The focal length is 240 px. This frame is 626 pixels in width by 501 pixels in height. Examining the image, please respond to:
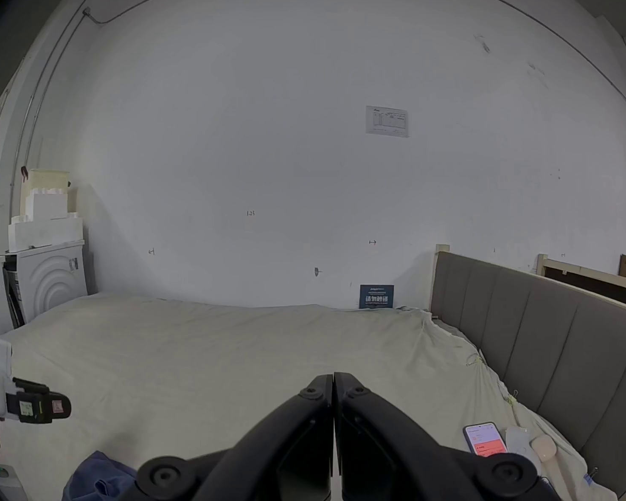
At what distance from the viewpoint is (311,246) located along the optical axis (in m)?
1.18

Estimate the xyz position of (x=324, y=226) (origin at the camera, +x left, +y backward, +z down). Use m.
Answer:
(-0.053, -1.167, -0.115)

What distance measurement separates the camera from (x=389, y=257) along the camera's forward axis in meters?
1.16

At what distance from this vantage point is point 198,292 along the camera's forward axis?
1238 millimetres

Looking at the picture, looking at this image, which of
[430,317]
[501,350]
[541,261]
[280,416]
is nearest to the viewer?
[280,416]

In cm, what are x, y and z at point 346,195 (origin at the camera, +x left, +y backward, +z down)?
(-15.9, -114.6, -26.6)

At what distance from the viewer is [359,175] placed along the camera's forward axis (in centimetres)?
113.2

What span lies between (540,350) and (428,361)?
1.068 feet

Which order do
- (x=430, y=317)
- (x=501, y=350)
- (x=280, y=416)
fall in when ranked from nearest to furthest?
(x=280, y=416)
(x=501, y=350)
(x=430, y=317)

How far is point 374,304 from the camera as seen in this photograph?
1185 millimetres

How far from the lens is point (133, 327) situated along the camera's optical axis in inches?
30.50

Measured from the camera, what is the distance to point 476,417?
34.8 centimetres

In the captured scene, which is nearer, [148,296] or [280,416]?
[280,416]

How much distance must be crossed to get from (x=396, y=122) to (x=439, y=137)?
24.7cm

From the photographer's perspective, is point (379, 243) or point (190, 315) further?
point (379, 243)

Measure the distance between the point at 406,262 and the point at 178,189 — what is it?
50.43 inches

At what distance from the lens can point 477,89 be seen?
1.01 meters

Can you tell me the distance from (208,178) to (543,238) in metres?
2.04

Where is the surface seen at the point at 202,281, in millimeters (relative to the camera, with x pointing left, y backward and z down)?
(605, -1230, 159)

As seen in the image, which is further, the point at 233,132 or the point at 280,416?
the point at 233,132

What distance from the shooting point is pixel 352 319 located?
992mm

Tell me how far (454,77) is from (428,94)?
260 mm

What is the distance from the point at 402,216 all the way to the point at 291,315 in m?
0.72
